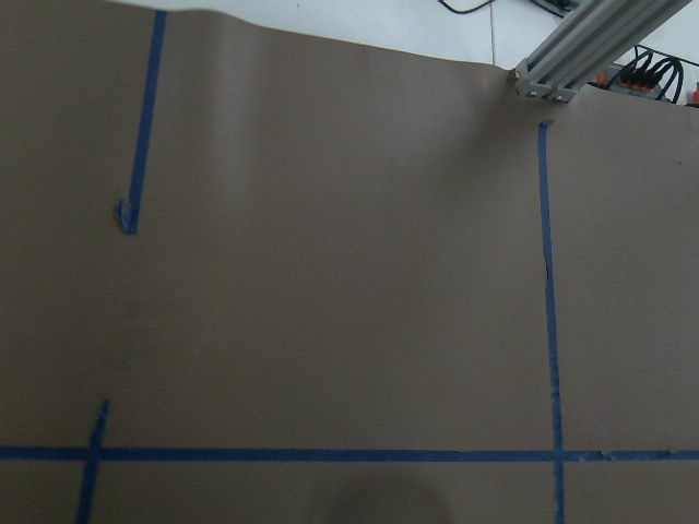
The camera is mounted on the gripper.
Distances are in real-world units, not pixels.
spatial distance the point at (4, 266) to the point at (458, 175): 15.9 inches
sensor-to-point at (55, 368) distance: 15.2 inches
lens-to-point at (280, 182) distance: 18.2 inches
the point at (568, 21) camera depth: 18.7 inches
farther from viewpoint the point at (458, 175) vs the point at (4, 266): the point at (458, 175)
